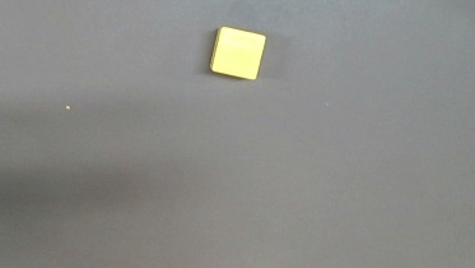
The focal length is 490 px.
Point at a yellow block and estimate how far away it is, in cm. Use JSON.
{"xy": [240, 49], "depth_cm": 54.7}
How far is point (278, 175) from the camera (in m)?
0.610
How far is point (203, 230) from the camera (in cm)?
62.4
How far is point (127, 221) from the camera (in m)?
0.624
